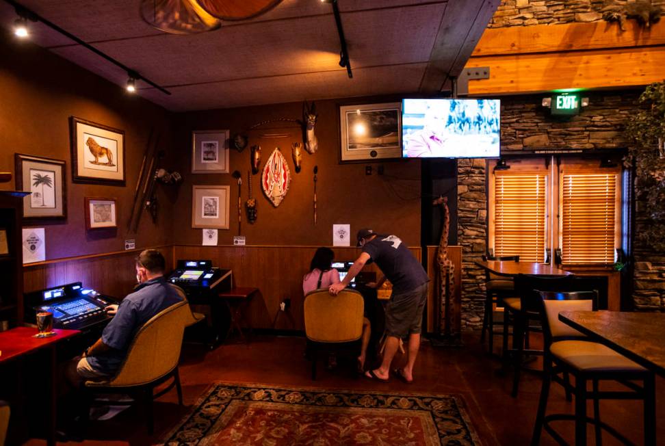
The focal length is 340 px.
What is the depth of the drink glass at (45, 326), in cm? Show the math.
Opposite edges: (45, 311), (45, 337)
True size: about 18.4 cm
Size in the image = 337 - 311 = 26 px
Depth = focal length * true size / size in the image = 340 * 18.4 / 26 = 240.6 cm
